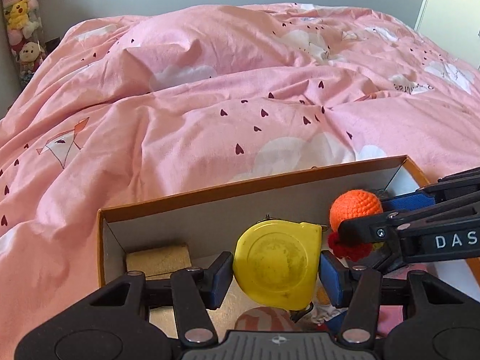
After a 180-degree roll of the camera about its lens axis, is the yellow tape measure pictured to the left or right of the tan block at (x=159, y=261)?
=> left
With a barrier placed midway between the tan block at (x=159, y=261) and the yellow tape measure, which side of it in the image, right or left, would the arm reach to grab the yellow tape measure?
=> right
